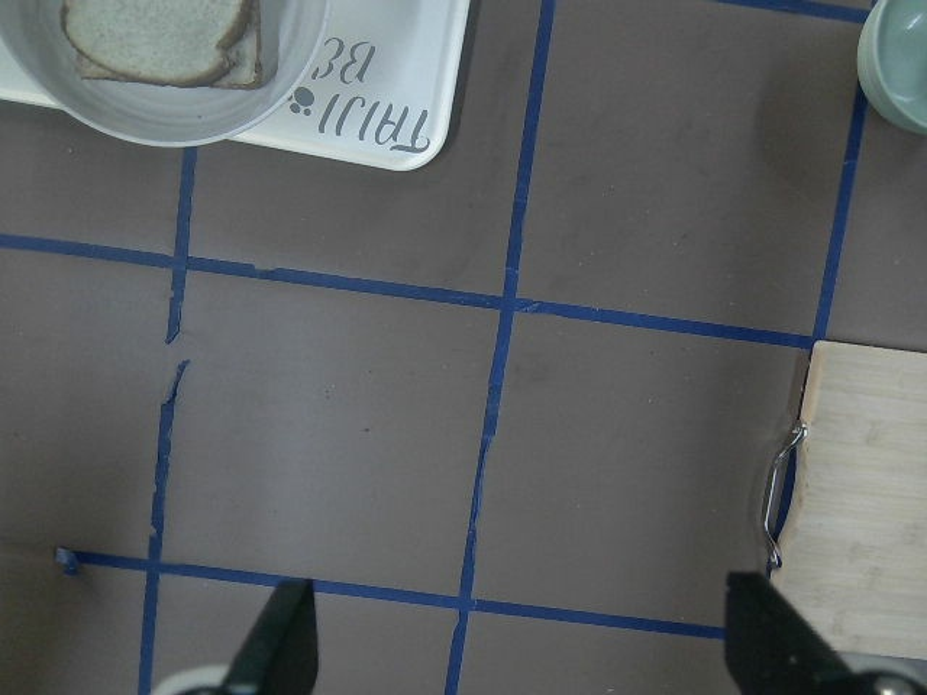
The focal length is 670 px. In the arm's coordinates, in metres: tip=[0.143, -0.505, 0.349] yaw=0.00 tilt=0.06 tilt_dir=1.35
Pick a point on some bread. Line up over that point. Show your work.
Bread: pixel (155, 42)
Where the gripper would land: (478, 399)
Gap right in the picture ≈ -0.201 m
Gap up in the picture ≈ 0.242 m
Picture right, in the arm's axes = (cos(yaw), sin(yaw)) = (cos(0.00), sin(0.00)) = (1.000, 0.000)
Picture up, in the arm's axes = (-sin(yaw), cos(yaw)) = (0.000, 1.000)
Move = gap right × picture right + gap up × picture up = -0.201 × (1.000, 0.000) + 0.242 × (0.000, 1.000) = (-0.201, 0.242) m
Goal = tip + move = (0.143, -0.505) + (-0.201, 0.242) = (-0.058, -0.263) m
Length of the move = √((-0.201)² + 0.242²) = 0.315 m
Already lined up (within 0.02 m)? 0.315 ≥ 0.02, so no
